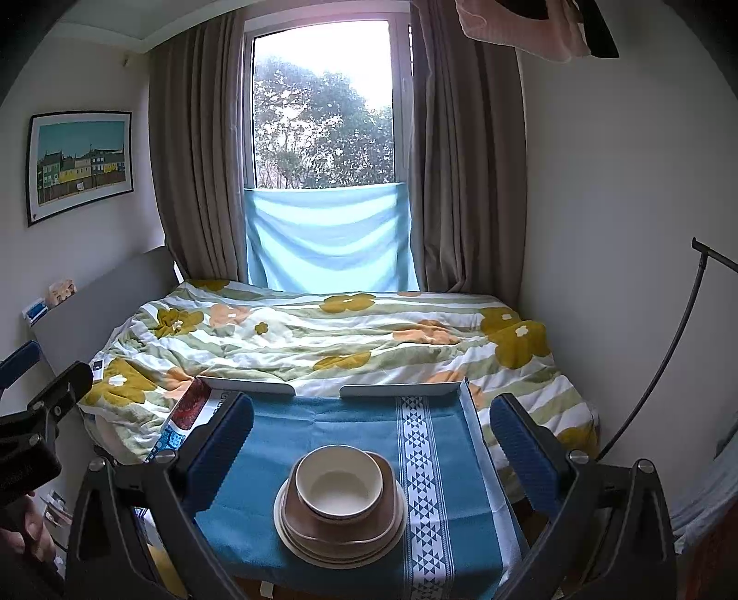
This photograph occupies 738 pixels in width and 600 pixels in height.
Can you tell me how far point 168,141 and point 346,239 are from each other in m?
1.325

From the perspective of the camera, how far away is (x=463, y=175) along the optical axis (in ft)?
4.246

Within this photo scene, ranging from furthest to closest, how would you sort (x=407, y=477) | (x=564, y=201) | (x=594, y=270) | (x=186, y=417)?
(x=564, y=201) → (x=594, y=270) → (x=186, y=417) → (x=407, y=477)

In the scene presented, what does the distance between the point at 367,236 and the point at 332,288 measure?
0.386m

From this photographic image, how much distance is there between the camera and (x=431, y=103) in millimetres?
1162

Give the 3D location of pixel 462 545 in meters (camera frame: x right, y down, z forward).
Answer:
(0.131, 0.329, 0.287)

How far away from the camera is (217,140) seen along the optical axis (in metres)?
1.203

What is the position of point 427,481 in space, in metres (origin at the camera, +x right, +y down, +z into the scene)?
(0.093, 0.277, 0.404)

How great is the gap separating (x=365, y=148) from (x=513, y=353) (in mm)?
1366

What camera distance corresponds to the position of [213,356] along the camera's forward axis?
3.451 feet

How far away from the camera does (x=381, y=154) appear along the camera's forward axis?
1.495m

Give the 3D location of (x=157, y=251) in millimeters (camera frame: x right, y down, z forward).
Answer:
(-1306, -385, 1347)

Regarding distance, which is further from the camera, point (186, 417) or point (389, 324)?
point (389, 324)

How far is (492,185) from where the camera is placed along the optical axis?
1337 millimetres

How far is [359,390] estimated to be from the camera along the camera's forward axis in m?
0.599

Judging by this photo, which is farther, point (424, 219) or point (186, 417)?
point (424, 219)

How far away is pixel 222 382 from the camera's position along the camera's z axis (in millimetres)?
610

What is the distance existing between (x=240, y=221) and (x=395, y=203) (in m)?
0.941

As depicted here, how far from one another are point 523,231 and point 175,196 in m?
2.068

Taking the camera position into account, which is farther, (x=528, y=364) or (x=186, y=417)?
(x=528, y=364)

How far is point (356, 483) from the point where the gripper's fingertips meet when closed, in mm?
301

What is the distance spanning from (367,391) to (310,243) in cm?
127.7

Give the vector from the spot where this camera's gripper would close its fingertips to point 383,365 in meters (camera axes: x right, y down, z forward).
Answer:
(0.042, 0.135, 0.801)

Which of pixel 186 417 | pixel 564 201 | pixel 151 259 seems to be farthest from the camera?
pixel 151 259

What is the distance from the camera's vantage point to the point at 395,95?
1.315 metres

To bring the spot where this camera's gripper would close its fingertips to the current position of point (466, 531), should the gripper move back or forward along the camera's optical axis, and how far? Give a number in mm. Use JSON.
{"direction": "forward", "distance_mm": 180}

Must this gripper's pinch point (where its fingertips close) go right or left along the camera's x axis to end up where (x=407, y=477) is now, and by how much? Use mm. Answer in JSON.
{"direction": "right", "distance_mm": 60}
